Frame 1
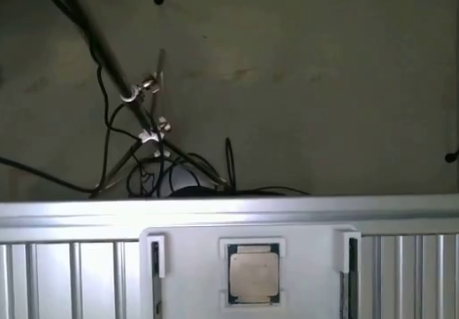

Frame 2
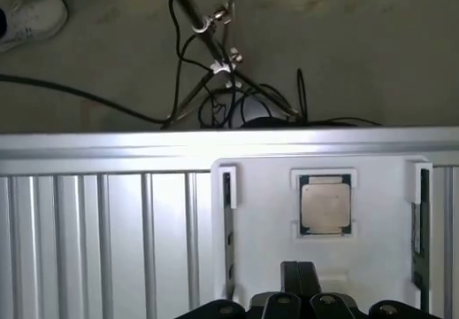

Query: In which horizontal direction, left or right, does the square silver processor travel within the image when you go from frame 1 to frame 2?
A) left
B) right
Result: B)
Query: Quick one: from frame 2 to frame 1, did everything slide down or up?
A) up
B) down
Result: B)
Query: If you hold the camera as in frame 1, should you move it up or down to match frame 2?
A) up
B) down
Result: B)
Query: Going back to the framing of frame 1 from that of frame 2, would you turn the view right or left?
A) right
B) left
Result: A)
